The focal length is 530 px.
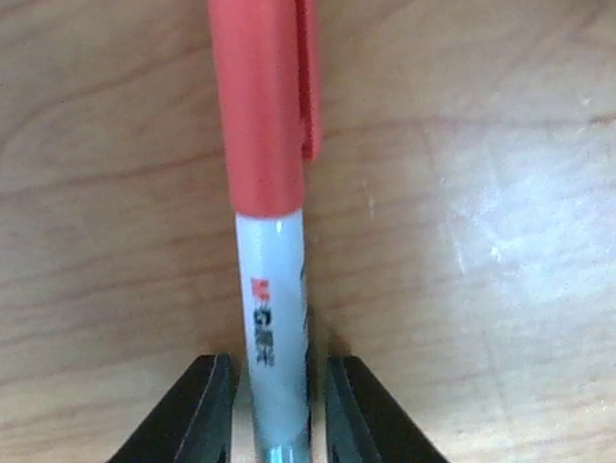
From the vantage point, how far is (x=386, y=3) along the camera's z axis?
0.074 metres

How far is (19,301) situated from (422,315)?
0.069m

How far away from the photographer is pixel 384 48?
77 millimetres

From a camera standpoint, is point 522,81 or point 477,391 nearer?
point 522,81

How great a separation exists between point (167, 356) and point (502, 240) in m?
0.061

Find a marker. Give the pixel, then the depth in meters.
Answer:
(271, 139), 0.072 meters

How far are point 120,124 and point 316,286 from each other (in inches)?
1.62

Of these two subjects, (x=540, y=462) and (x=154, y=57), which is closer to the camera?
(x=154, y=57)

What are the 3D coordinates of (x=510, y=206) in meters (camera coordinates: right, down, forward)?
(0.032, -0.004, 0.087)

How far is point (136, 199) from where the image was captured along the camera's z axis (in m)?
0.084

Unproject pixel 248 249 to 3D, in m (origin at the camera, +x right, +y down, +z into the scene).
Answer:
(-0.009, 0.003, 0.079)

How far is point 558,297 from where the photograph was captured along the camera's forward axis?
0.093 metres

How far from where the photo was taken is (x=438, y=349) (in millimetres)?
96

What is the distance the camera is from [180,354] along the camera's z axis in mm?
95

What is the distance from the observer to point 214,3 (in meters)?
0.067

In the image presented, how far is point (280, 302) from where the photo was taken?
0.269 ft

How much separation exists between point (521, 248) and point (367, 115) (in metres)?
0.034
